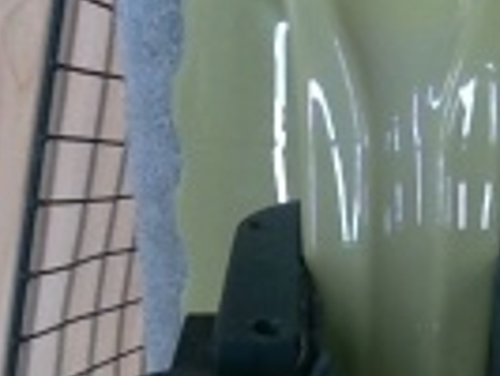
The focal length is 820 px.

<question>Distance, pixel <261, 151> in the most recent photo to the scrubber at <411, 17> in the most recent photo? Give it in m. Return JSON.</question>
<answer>{"estimate_m": 0.025}</answer>
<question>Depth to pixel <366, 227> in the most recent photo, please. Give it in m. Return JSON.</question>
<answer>{"estimate_m": 0.086}</answer>
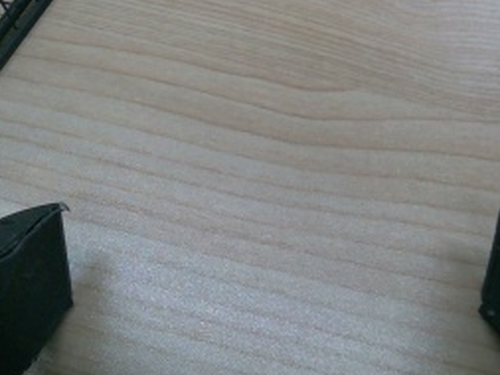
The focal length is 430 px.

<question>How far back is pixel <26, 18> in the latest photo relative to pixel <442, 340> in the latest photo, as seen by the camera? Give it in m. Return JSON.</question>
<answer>{"estimate_m": 0.038}</answer>
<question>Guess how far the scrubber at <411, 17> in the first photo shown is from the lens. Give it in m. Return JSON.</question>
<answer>{"estimate_m": 0.085}</answer>
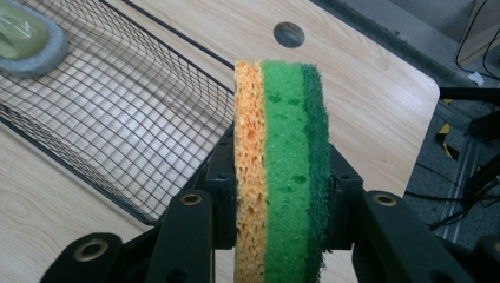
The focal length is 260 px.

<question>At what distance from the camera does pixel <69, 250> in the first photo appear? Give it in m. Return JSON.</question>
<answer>{"estimate_m": 0.245}</answer>
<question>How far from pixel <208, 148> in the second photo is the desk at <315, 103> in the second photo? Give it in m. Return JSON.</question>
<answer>{"estimate_m": 0.033}</answer>
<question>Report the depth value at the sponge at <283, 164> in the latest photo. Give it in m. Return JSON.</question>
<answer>{"estimate_m": 0.073}</answer>
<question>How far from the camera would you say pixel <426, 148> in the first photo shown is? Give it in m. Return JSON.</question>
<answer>{"estimate_m": 0.085}</answer>
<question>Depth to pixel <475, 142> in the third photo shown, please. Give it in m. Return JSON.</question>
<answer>{"estimate_m": 1.066}</answer>
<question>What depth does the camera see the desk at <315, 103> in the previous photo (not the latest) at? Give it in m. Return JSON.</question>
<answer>{"estimate_m": 0.121}</answer>
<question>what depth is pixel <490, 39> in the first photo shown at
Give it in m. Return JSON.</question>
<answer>{"estimate_m": 0.084}</answer>
